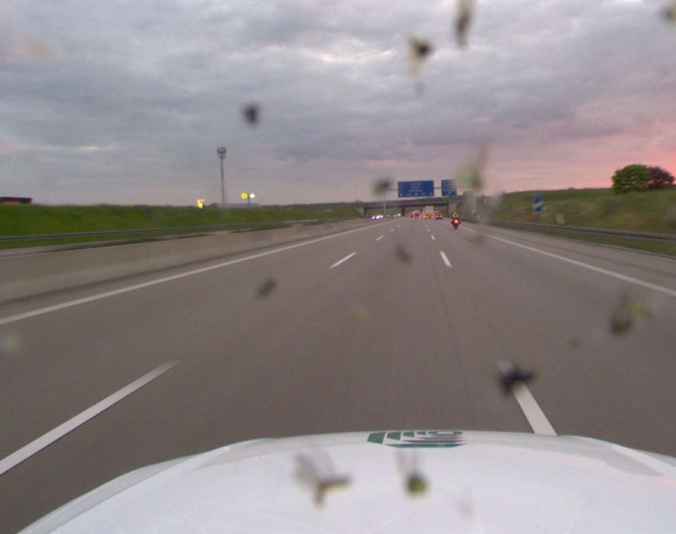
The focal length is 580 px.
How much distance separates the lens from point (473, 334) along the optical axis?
723 cm

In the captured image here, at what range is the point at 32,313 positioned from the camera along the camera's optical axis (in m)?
10.1

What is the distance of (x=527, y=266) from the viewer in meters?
15.9

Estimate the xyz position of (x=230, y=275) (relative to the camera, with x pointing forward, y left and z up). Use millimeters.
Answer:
(15521, 2659, -171)

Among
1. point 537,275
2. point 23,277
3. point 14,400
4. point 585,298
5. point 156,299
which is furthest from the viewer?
point 537,275

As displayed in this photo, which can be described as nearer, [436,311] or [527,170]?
[436,311]

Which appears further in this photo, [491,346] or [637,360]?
[491,346]

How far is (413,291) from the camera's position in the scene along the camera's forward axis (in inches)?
450

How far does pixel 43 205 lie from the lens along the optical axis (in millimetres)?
56118

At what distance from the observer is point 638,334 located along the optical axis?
22.5ft

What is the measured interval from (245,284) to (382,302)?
4.42 metres

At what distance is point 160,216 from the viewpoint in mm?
73249

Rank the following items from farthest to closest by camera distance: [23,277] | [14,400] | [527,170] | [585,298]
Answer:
[527,170]
[23,277]
[585,298]
[14,400]

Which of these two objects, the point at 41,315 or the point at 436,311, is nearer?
the point at 436,311

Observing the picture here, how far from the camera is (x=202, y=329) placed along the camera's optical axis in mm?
8233

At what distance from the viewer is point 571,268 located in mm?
14945

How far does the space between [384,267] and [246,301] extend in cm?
667

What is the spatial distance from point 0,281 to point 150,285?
2884mm

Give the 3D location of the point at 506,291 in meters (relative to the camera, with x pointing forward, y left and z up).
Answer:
(10.94, -3.28, -0.46)

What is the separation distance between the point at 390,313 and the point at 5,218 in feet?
152

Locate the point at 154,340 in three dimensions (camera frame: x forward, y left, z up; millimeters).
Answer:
(7542, 2159, -852)

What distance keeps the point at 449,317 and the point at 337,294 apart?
11.0ft

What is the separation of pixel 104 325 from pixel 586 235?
2753 cm
